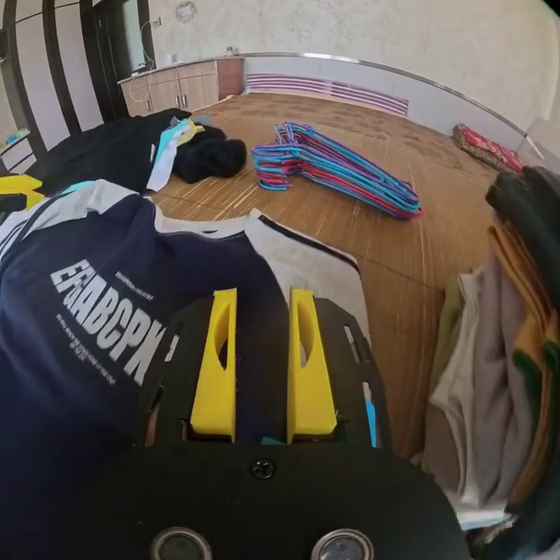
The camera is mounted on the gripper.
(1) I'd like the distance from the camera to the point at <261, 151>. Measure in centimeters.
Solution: The point at <261, 151> sits about 40.6 centimeters away.
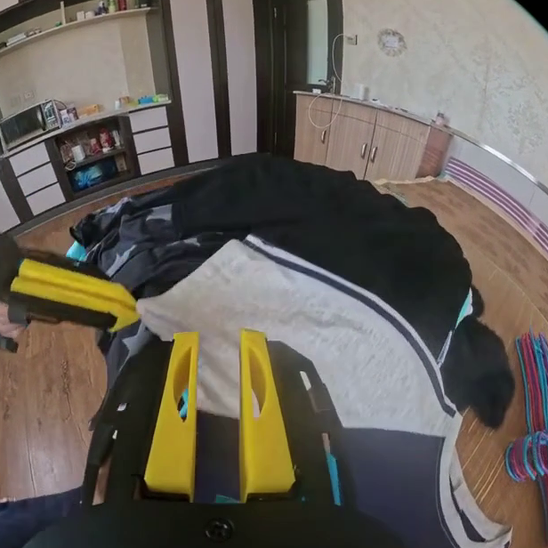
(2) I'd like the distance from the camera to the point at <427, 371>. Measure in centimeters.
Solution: The point at <427, 371> sits about 28.4 centimeters away.
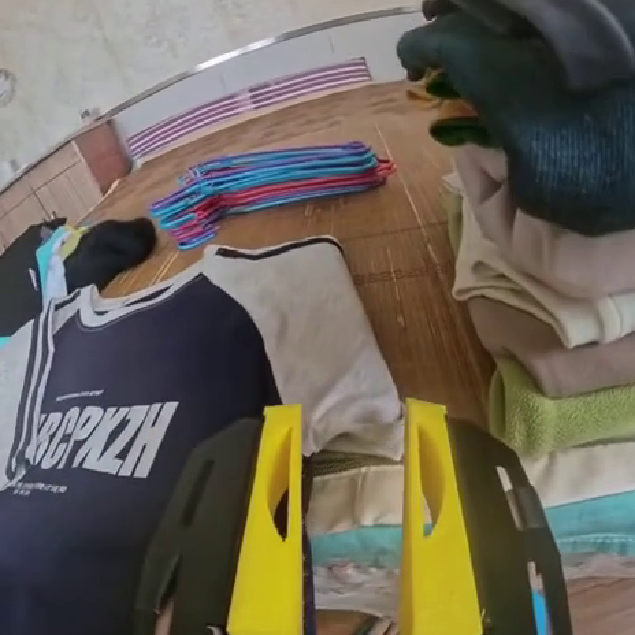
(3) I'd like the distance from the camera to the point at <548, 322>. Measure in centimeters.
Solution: The point at <548, 322> sits about 18.1 centimeters away.
